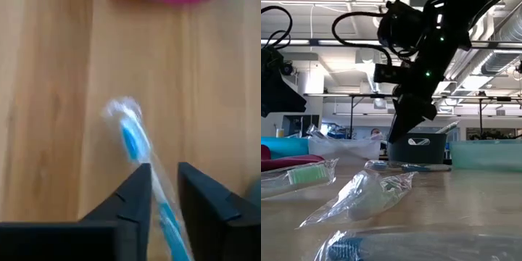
> Advance the TCP 63 millimetres along its approach direction: would it remain short of the blue toothbrush located at (132, 142)?
no
> lateral offset of the blue toothbrush located at (132, 142) from the gripper fingers? Tell me briefly.
It's 19 millimetres left.
